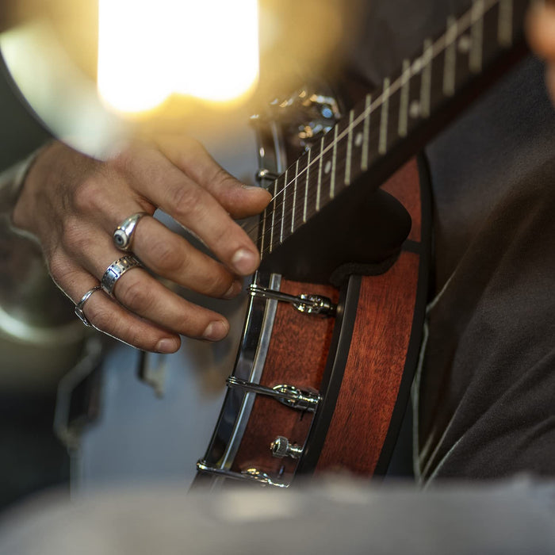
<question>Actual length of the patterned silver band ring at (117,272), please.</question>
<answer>about 0.024 m</answer>
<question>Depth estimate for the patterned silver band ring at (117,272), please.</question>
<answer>about 0.460 m</answer>
